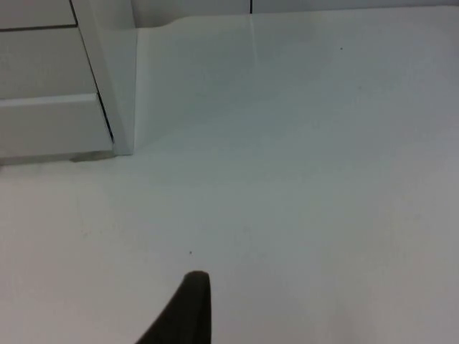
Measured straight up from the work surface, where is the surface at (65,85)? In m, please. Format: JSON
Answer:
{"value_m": 0.109}
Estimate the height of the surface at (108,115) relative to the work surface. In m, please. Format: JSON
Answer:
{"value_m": 0.066}
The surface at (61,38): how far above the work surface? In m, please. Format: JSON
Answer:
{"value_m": 0.161}
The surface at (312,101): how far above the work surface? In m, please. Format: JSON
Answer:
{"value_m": 0.000}
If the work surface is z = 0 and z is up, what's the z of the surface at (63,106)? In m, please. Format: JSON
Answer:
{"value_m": 0.088}
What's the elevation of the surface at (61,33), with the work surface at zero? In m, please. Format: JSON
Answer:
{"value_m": 0.166}
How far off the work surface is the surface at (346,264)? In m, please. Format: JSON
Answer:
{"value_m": 0.000}
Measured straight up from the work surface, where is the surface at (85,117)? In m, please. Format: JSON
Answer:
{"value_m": 0.072}
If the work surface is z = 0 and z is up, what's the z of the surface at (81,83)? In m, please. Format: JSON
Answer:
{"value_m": 0.110}
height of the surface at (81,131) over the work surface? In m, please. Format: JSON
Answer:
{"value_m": 0.051}
